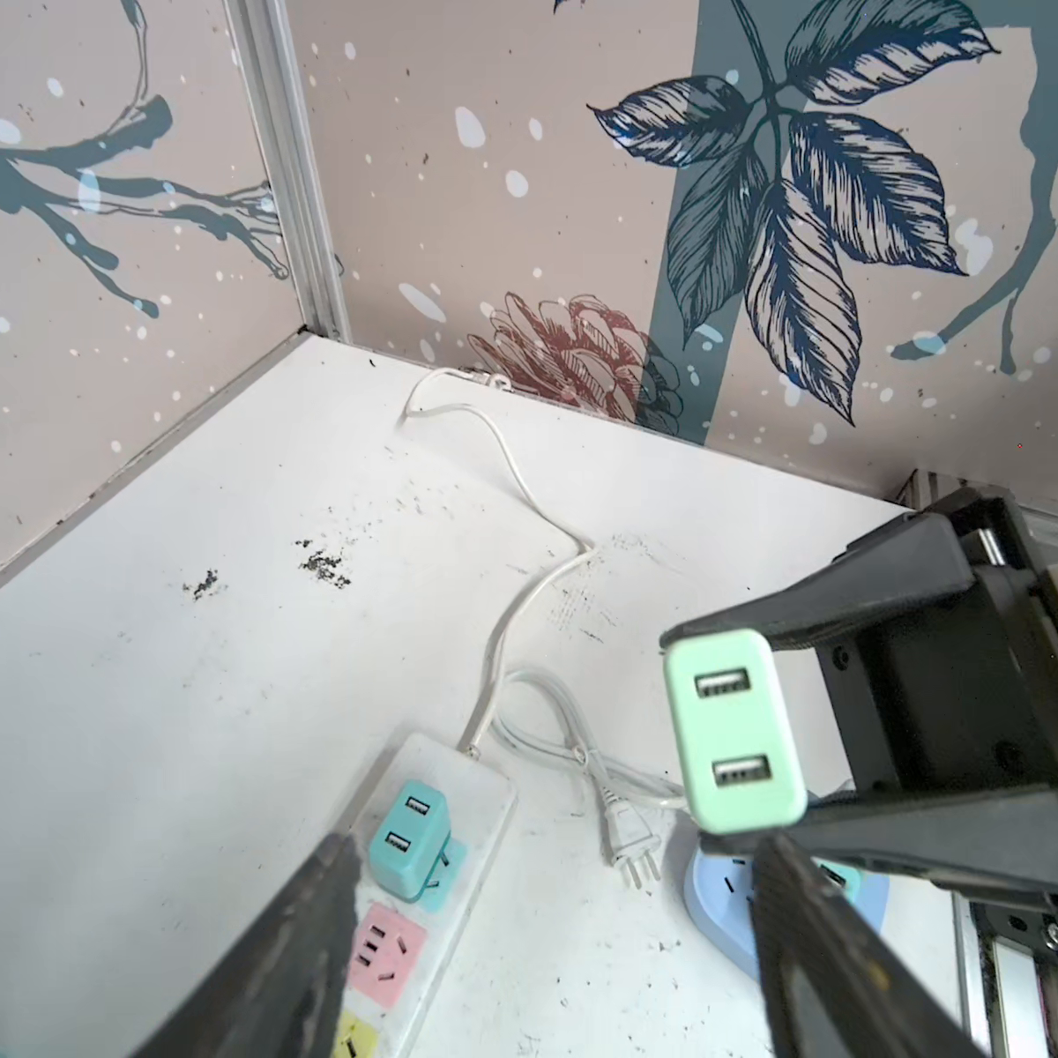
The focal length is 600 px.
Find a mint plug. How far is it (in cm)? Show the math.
Pixel: (733, 728)
Endpoints: (676, 744), (789, 722)
Span in the image = √((789 - 676)² + (744 - 722)²) = 115 px
True span ≈ 2.5 cm
Distance = focal length × true span / span in the image = 600 × 2.5 / 115 = 13.0 cm
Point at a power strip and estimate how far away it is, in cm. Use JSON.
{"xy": [442, 904], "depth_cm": 32.1}
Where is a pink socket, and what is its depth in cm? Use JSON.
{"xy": [386, 943], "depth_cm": 30.8}
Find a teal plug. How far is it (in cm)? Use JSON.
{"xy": [410, 840], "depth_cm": 29.8}
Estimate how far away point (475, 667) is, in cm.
44.5
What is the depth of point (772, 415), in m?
0.642
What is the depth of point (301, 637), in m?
0.453
